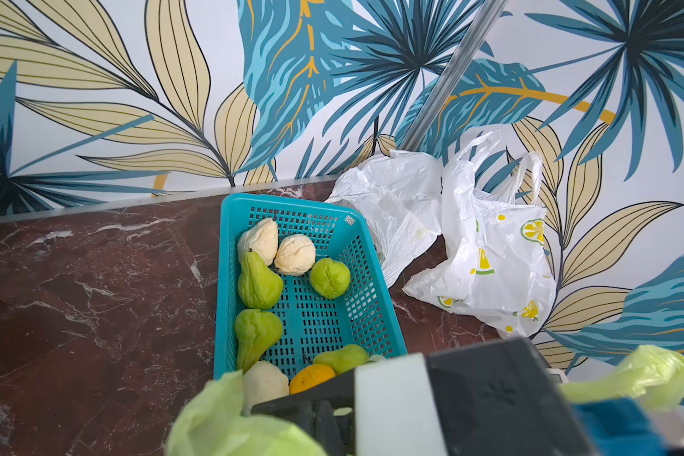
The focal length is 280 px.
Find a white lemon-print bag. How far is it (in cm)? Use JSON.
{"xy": [493, 264], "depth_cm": 56.6}
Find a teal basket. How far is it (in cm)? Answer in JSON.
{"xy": [321, 315], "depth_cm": 52.0}
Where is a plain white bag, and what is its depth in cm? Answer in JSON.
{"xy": [392, 206], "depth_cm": 58.1}
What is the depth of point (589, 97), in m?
0.535
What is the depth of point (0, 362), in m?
0.344
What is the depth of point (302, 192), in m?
0.693
